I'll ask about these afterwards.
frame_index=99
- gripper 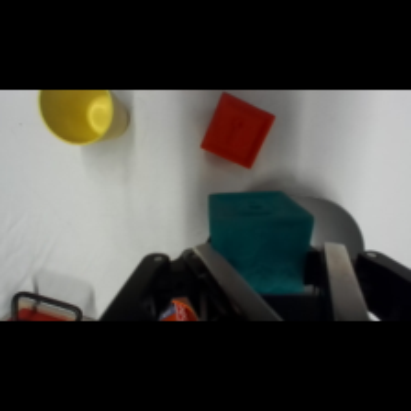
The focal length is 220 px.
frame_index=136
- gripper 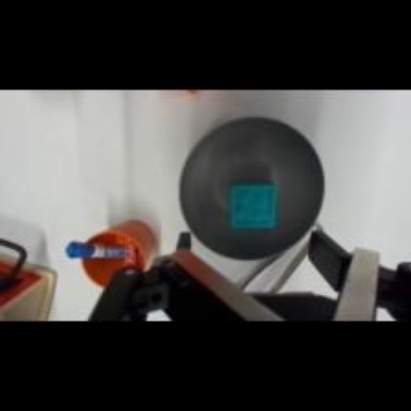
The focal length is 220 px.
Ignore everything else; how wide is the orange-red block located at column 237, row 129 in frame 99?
Close to 2.1 inches.
